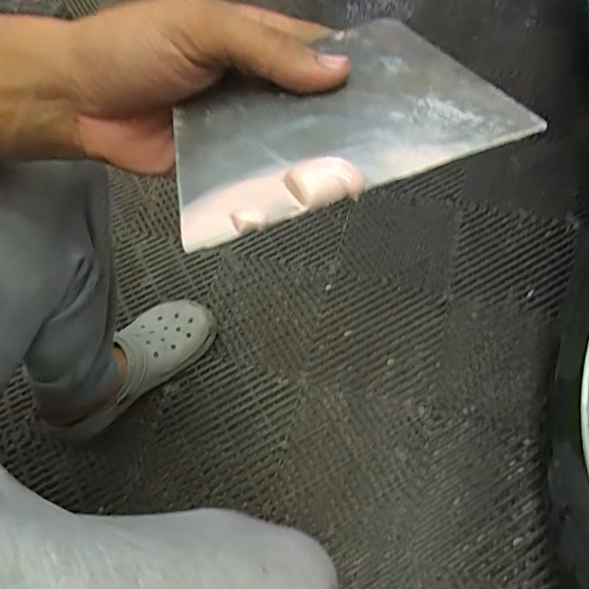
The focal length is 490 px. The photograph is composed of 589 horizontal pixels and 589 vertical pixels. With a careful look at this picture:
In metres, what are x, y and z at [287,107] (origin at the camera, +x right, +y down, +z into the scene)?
(-0.003, -0.083, 0.216)

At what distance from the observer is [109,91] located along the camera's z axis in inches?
8.36

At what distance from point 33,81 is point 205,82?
8.4cm

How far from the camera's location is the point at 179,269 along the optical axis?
0.90 m

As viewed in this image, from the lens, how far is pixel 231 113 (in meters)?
0.22

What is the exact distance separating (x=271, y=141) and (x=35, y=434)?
2.357ft

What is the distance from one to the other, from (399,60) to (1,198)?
0.885 ft

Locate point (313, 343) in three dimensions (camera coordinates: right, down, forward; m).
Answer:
(0.031, 0.082, 0.805)

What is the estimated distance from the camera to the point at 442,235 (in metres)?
0.90

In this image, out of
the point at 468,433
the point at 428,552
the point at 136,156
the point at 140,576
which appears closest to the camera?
the point at 136,156

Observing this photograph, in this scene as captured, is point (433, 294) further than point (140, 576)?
Yes

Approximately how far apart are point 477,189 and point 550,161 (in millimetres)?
144

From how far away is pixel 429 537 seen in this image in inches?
25.80

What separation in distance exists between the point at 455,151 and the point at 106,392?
60.3 centimetres

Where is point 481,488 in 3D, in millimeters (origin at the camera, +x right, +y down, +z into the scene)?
(260, 271, 681)

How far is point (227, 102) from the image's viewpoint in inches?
8.63

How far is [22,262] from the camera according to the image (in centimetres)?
35.2

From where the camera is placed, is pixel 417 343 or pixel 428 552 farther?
pixel 417 343

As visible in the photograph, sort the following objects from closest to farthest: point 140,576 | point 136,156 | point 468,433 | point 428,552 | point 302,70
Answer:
point 302,70, point 136,156, point 140,576, point 428,552, point 468,433

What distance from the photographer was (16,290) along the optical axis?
36.5 centimetres

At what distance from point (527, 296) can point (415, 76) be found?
710 mm

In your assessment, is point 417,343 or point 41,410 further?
point 417,343

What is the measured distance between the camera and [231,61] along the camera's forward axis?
0.21 m
